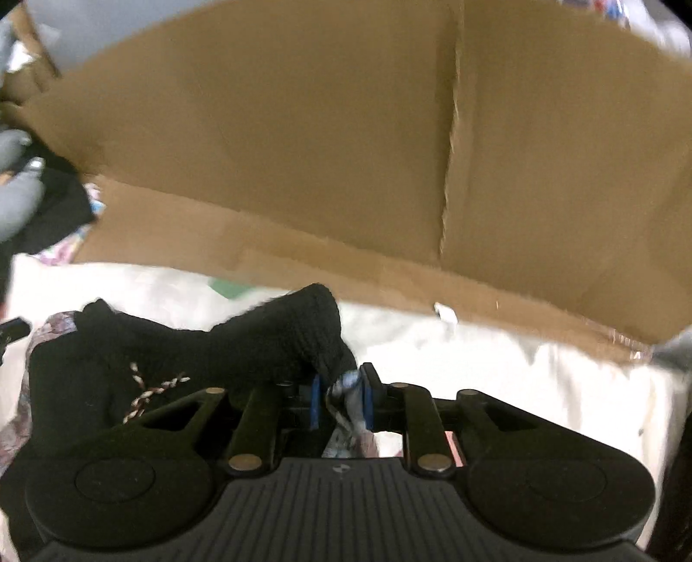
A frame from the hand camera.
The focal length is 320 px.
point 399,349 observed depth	22 cm.
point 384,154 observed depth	18 cm.
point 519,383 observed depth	19 cm.
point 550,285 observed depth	20 cm.
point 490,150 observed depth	14 cm.
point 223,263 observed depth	29 cm.
